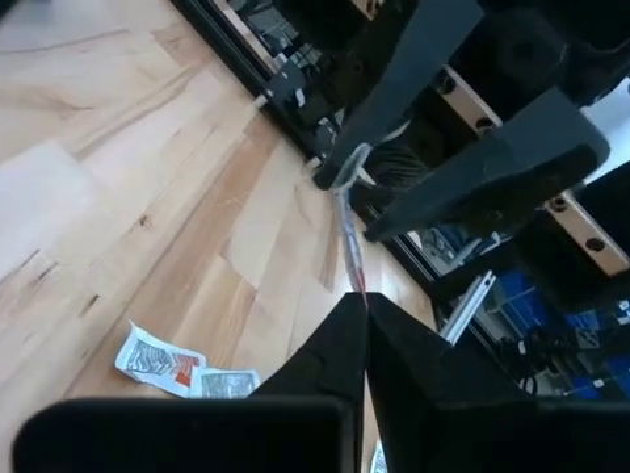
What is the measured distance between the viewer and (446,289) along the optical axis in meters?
0.690

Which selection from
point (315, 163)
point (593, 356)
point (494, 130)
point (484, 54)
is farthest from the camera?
point (593, 356)

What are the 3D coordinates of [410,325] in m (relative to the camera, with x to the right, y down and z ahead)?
(0.019, 0.018, 0.084)

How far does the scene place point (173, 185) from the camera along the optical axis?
13.16 inches

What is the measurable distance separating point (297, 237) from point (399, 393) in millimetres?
379

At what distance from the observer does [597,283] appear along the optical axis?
0.544ft

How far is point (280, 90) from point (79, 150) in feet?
1.120

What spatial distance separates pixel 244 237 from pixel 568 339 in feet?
2.114

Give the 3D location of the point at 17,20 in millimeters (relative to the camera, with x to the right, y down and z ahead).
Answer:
(-204, -148, 296)

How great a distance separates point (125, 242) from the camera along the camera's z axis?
0.880ft

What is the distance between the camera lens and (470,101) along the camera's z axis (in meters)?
0.156

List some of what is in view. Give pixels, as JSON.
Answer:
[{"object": "packet", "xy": [351, 250]}]

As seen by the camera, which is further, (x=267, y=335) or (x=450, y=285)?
(x=450, y=285)

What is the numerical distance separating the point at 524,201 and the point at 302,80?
0.557 m

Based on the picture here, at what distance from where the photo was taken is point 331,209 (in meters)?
0.562

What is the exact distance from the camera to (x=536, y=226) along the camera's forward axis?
18.1 cm

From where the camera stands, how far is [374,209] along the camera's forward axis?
24.95 inches

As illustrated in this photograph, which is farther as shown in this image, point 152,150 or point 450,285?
point 450,285
